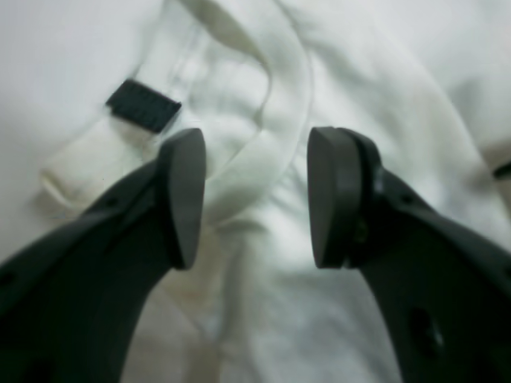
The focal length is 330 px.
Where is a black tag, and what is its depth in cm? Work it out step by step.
Location: (144, 106)
Endpoints: (133, 124), (151, 88)
Apparent span = sqrt((151 - 133)^2 + (124 - 88)^2) = 40 px
True span: about 2.6 cm
Distance from the camera = focal length * true span / apparent span = 330 * 2.6 / 40 = 21.4 cm
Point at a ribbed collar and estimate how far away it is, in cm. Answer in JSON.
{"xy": [289, 87], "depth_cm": 19.8}
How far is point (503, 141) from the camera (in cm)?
19.0
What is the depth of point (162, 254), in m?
0.093
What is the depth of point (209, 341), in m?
0.212
